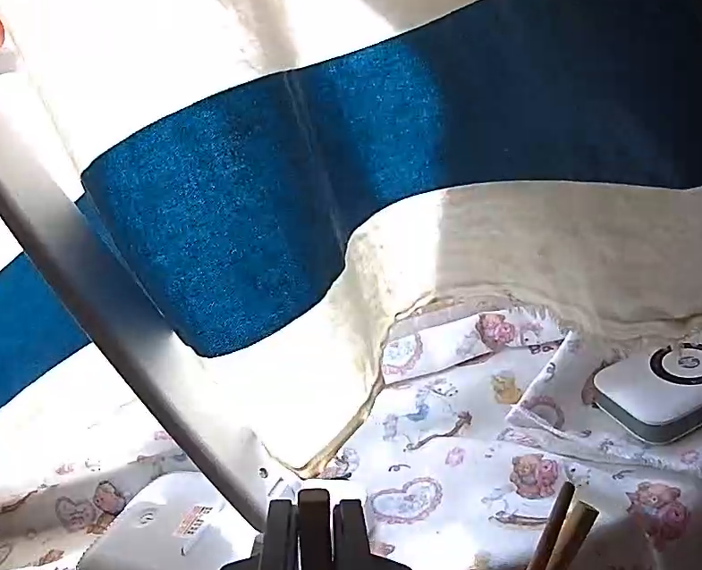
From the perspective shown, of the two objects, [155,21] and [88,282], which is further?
[88,282]

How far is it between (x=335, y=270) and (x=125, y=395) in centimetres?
17.3

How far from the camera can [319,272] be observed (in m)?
0.16

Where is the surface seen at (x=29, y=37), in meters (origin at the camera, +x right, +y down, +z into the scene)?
(-0.094, -0.080, 0.135)

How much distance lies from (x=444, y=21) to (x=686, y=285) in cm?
11.7

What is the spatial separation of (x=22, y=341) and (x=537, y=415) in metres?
0.27

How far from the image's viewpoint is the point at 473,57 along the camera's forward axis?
17.5 cm

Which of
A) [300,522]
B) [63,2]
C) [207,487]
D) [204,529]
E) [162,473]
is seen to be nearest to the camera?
[300,522]

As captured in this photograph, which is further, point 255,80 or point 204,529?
point 204,529

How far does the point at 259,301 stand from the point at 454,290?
0.367 feet

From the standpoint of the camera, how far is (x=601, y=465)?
0.21 meters

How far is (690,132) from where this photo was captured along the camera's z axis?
12.6cm

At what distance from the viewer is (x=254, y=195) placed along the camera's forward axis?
0.14 m

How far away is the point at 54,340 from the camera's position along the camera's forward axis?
10.54 inches

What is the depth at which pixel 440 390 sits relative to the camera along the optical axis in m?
0.29

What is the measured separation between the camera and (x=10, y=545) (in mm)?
271

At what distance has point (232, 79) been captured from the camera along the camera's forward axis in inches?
5.45

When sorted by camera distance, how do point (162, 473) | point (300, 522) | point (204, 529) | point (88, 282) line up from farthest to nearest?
point (162, 473)
point (204, 529)
point (88, 282)
point (300, 522)

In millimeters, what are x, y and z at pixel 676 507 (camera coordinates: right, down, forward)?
(134, 83, 180)

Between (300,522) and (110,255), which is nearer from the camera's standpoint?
(300,522)

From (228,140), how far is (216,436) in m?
0.10

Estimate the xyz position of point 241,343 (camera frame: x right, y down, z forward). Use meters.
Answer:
(-0.030, 0.016, 0.147)

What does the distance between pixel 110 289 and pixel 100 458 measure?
15.4 centimetres
